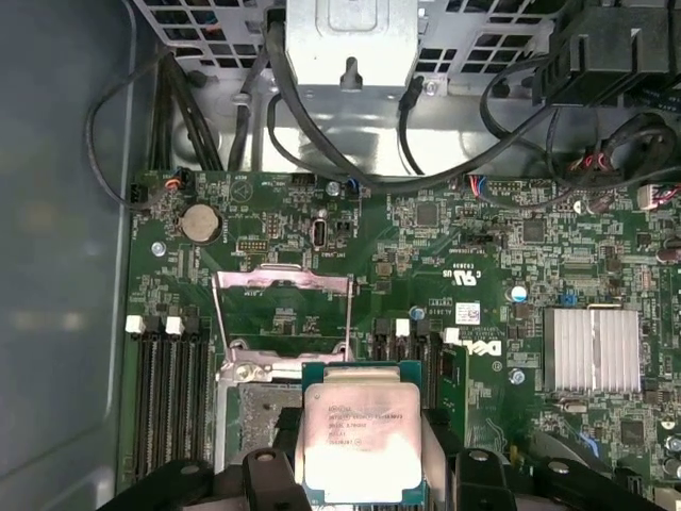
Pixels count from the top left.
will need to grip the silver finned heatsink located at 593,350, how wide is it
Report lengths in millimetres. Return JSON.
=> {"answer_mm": 47}
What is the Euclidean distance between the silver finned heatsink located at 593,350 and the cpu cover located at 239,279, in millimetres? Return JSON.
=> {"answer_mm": 186}
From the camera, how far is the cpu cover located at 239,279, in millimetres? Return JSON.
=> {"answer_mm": 228}
